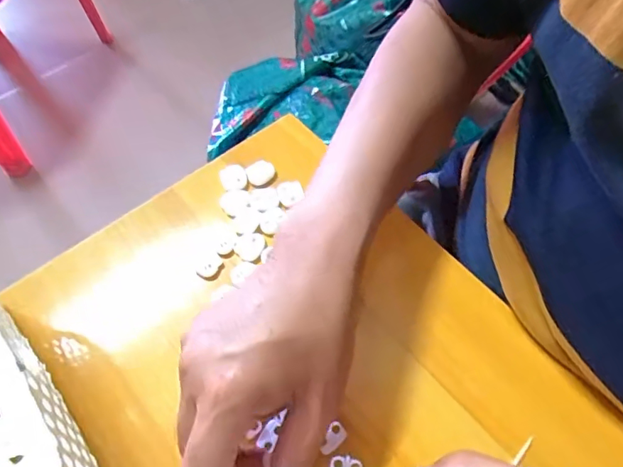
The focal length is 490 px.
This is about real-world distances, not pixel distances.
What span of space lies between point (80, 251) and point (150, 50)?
3.224 feet

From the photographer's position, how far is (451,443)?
292 mm

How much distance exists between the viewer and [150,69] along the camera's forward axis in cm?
120.4

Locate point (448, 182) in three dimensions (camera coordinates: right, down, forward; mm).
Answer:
(127, -47, 449)

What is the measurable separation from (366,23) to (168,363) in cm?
68.7

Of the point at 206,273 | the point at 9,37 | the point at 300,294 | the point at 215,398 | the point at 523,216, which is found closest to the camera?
the point at 215,398

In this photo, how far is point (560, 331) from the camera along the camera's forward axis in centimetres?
29.0

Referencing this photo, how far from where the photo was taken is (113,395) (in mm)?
309

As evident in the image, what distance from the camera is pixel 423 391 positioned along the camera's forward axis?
1.025 ft

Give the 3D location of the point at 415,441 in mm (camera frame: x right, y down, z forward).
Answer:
(63, 126, 293)

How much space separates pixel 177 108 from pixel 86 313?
3.374 ft

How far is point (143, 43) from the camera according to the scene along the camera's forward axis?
1198 millimetres

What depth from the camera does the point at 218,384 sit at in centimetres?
22.0

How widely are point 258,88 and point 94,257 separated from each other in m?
0.483

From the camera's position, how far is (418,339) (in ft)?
1.081

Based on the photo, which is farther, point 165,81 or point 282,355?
point 165,81

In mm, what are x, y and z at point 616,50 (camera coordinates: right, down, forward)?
(134, -80, 211)

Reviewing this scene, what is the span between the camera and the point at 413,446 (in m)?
0.290

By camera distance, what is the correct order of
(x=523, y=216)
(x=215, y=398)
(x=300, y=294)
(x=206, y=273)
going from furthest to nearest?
(x=206, y=273) → (x=523, y=216) → (x=300, y=294) → (x=215, y=398)

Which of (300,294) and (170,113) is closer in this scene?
(300,294)

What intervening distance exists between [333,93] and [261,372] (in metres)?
0.588

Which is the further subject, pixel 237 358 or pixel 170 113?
pixel 170 113

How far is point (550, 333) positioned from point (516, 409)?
2.17 inches
